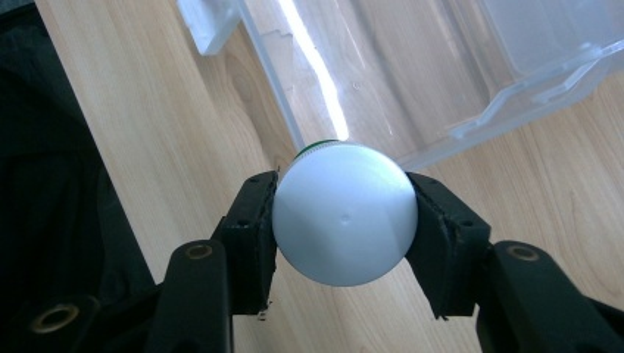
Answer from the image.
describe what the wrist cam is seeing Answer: A black two-finger gripper is holding a round, white-topped object with a bit of green at its edge. Behind it, a clear plastic bin sits on a light wood-grain surface. There's dark material along the left side of the view.
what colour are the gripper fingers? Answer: Black
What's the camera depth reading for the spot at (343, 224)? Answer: 85 mm.
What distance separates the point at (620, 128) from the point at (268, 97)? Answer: 314 mm.
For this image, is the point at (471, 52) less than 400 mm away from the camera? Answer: Yes.
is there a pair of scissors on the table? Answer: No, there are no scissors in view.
